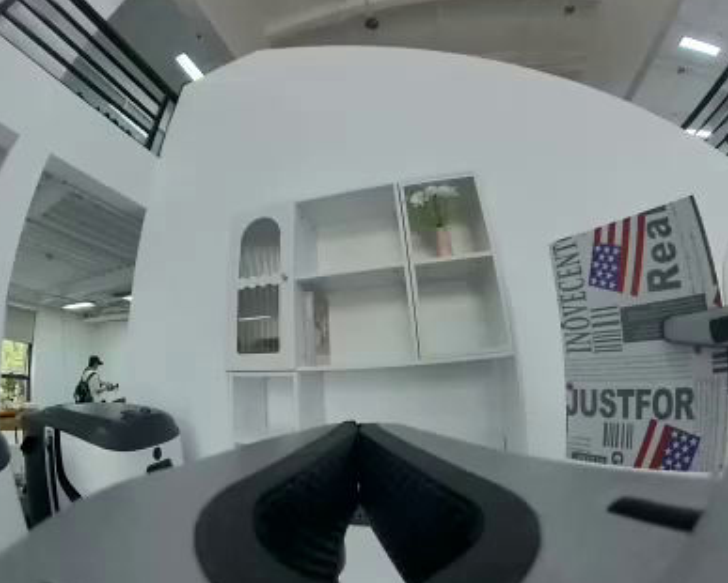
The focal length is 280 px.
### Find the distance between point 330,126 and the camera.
It's roughly 1.381 meters from the lens.

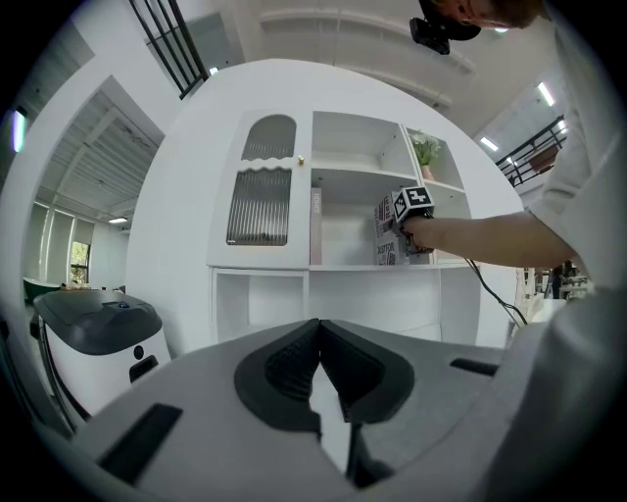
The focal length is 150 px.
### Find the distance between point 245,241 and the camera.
It's roughly 0.380 meters from the lens.

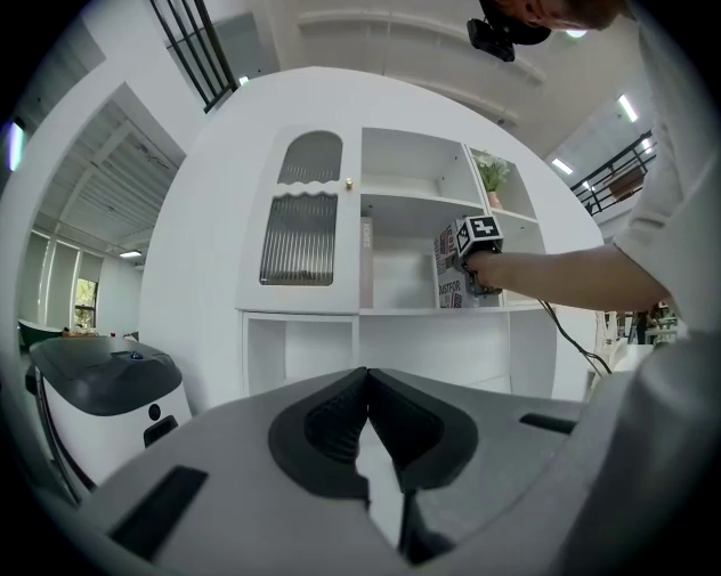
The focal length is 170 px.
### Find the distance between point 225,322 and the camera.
It's roughly 0.587 meters from the lens.

